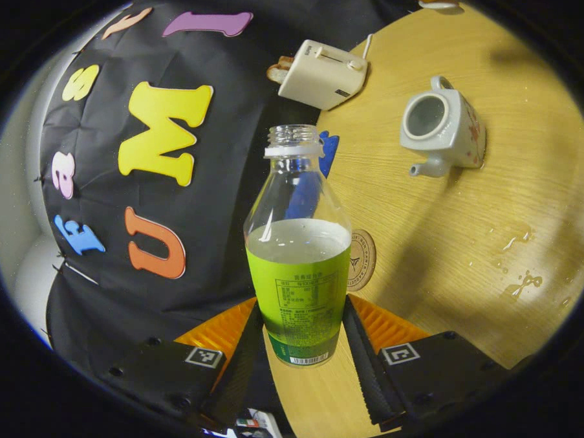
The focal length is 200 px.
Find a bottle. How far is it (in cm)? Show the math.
Location: (297, 225)
Edges: (246, 245), (350, 245)
Span in pixels = 350 - 246 = 104 px
Actual span ≈ 5.1 cm
Depth = focal length × actual span / span in pixels = 200 × 5.1 / 104 = 9.8 cm
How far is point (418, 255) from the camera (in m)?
0.187
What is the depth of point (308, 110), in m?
0.496
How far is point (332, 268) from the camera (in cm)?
9.3
